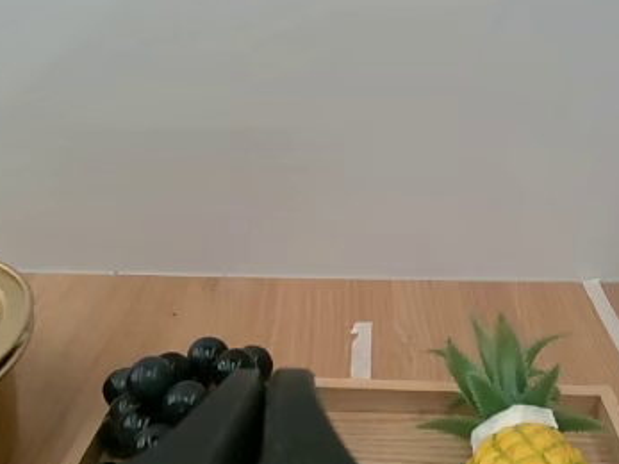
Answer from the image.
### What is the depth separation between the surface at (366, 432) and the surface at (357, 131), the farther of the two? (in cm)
11.5 centimeters

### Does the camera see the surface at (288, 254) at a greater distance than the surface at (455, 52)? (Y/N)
Y

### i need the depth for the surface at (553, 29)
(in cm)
42.1 centimeters

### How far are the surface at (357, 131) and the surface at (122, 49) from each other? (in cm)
16.3 centimeters

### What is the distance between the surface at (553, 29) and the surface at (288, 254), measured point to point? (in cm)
23.8 centimeters

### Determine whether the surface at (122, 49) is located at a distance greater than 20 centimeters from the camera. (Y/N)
Y

